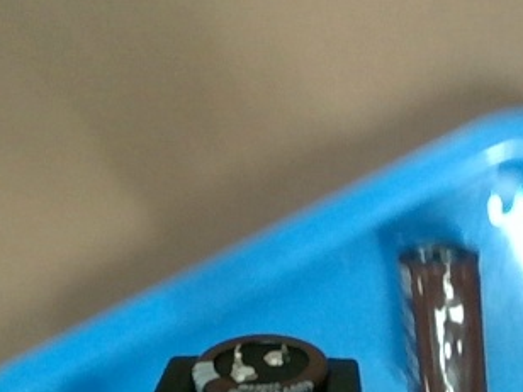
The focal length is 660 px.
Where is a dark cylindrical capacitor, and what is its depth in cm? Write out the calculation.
Position in the image: (438, 272)
Endpoints: (408, 338), (481, 332)
Size in pixels = sqrt((481 - 408)^2 + (338 - 332)^2) = 73 px
Actual size: about 2.5 cm
Distance from the camera = focal length * actual size / size in pixels = 660 * 2.5 / 73 = 22.6 cm
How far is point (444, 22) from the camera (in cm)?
23.5
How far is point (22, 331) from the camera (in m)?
0.27
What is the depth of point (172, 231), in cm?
25.6
